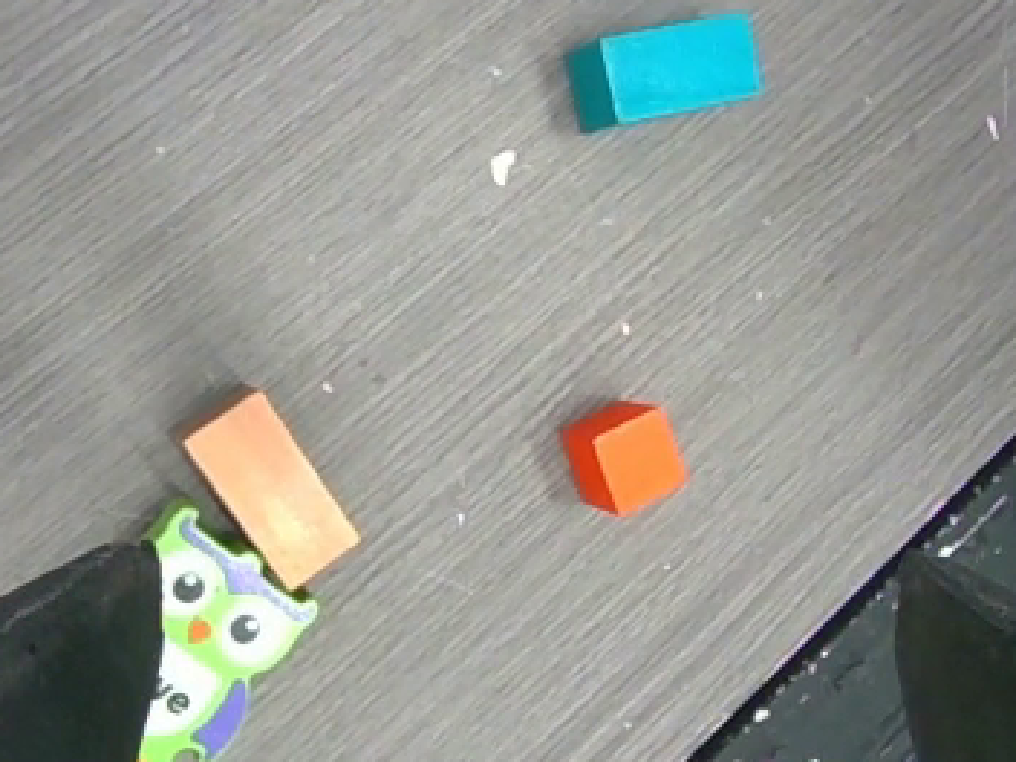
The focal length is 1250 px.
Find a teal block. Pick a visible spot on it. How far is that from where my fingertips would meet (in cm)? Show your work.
Where the fingertips would meet: pixel (524, 570), depth ≈ 14.9 cm
Teal block: pixel (676, 67), depth ≈ 36.0 cm
Ahead = object depth − fingertip depth = 36.0 − 14.9 = 21.1 cm
Right of the fingertips ≈ 4.1 cm
Down from the fingertips ≈ -12.0 cm
Straight-line distance = √(ahead² + right² + down²) = √(21.1² + 4.1² + (-12.0)²) = 24.6 cm
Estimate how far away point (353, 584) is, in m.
0.364
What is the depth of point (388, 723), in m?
0.373
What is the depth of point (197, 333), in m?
0.340
